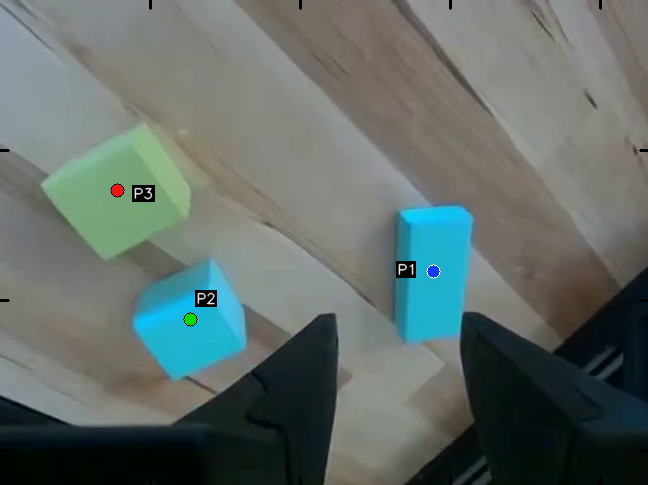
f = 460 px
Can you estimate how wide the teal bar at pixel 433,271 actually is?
1.3 in
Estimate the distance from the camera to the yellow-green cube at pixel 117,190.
5.4 in
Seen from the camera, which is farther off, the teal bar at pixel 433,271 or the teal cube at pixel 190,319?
the teal bar
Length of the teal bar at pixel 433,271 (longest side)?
2.5 in
